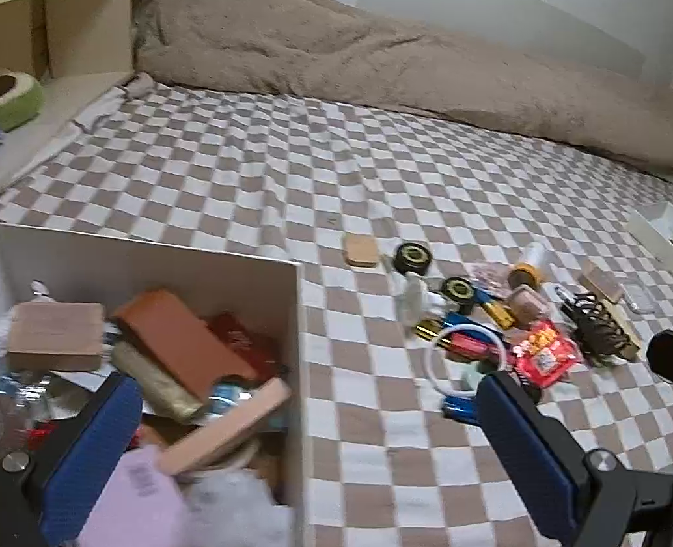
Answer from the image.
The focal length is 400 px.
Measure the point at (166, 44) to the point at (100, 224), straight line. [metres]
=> Roughly 0.588 m.
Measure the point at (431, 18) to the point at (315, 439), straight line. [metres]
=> Roughly 1.216 m.
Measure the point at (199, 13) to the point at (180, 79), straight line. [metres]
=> Roughly 0.174 m.
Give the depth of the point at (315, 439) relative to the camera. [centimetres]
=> I'd say 30.3 cm.
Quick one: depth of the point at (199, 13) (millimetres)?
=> I'd estimate 755 mm.
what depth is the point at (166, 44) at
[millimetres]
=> 762 mm.
